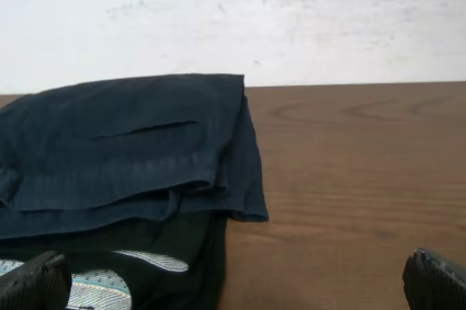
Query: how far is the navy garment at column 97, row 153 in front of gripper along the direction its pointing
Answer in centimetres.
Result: 20.5
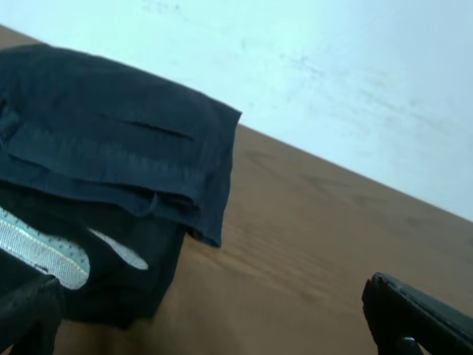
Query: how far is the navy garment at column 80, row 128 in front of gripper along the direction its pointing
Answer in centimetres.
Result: 20.5
